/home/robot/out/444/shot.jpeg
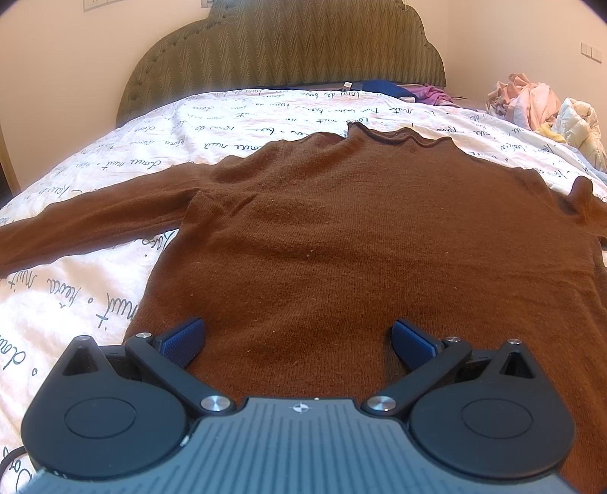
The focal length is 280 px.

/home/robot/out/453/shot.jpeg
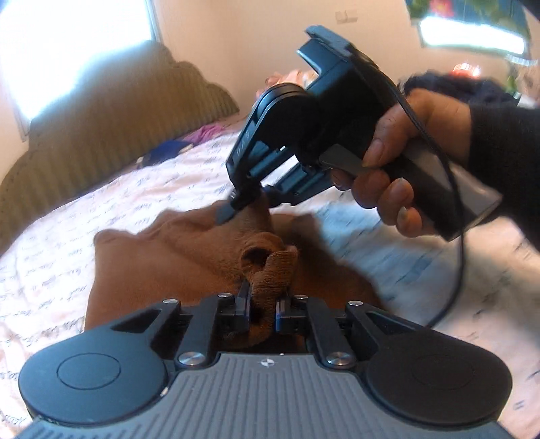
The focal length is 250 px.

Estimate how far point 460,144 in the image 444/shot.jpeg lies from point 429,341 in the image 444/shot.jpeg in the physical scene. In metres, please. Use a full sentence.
Point 429,341 in the image 444/shot.jpeg and point 460,144 in the image 444/shot.jpeg sit about 0.41 m from each other.
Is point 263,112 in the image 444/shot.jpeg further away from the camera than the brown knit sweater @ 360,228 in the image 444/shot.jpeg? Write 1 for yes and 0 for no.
1
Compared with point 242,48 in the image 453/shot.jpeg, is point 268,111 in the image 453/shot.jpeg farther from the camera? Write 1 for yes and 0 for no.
0
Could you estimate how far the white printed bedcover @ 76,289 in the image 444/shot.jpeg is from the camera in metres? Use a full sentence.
The white printed bedcover @ 76,289 in the image 444/shot.jpeg sits 0.15 m from the camera.
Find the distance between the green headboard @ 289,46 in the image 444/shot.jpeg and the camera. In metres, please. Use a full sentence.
Measured from the camera, the green headboard @ 289,46 in the image 444/shot.jpeg is 0.96 m away.
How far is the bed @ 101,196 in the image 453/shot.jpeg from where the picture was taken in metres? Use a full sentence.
The bed @ 101,196 in the image 453/shot.jpeg sits 0.56 m from the camera.
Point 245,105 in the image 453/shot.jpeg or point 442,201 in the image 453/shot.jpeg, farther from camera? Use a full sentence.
Between point 245,105 in the image 453/shot.jpeg and point 442,201 in the image 453/shot.jpeg, the one lying at greater depth is point 245,105 in the image 453/shot.jpeg.
